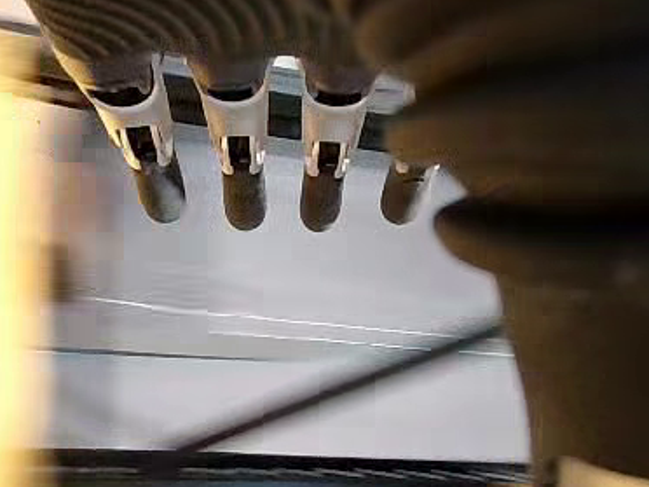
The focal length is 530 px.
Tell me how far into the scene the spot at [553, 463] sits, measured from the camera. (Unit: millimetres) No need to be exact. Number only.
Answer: 64
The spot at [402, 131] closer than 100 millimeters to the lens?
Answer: Yes
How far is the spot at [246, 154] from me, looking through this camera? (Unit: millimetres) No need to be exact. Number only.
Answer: 166
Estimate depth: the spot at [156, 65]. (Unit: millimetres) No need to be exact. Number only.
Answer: 121
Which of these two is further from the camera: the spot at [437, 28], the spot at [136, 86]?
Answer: spot at [136, 86]
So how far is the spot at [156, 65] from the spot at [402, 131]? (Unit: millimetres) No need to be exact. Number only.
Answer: 75
